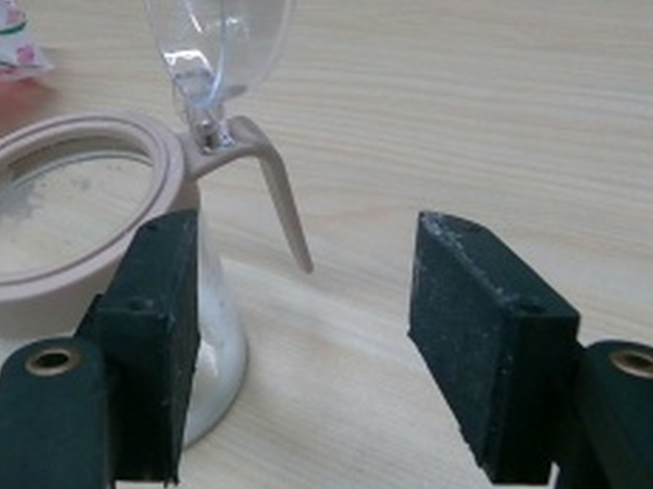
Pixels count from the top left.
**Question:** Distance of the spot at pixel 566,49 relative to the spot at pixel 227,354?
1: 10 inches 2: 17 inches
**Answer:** 1: 10 inches

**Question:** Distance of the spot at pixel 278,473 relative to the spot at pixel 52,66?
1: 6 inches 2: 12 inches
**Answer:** 2: 12 inches

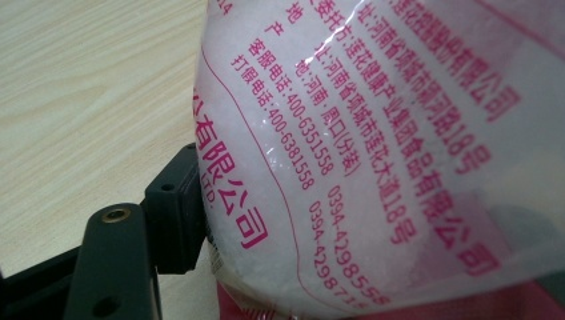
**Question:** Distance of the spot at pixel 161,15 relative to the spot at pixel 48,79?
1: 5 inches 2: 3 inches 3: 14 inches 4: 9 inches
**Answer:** 2: 3 inches

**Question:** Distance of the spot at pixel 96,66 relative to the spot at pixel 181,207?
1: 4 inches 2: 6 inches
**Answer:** 2: 6 inches

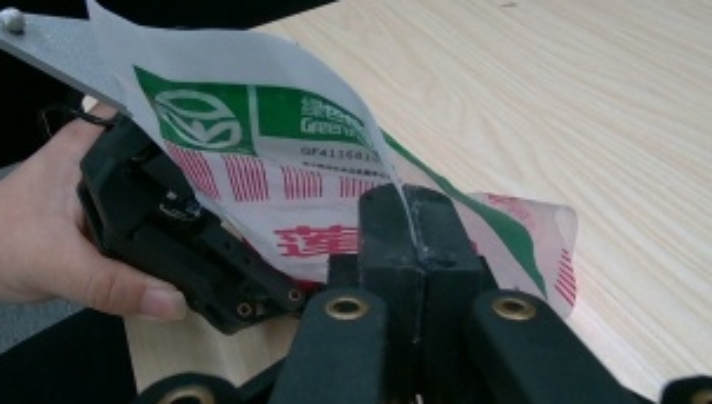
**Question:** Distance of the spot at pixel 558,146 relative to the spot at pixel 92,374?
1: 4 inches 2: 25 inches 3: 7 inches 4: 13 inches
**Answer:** 4: 13 inches

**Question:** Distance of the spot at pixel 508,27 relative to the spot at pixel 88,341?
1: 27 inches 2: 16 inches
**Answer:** 2: 16 inches

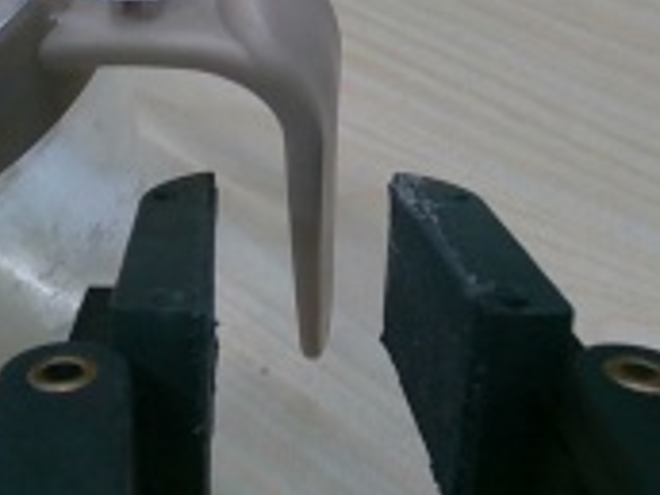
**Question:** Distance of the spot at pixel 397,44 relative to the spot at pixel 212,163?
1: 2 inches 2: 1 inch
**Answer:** 1: 2 inches

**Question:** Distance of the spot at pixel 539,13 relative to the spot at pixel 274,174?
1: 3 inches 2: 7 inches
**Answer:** 1: 3 inches

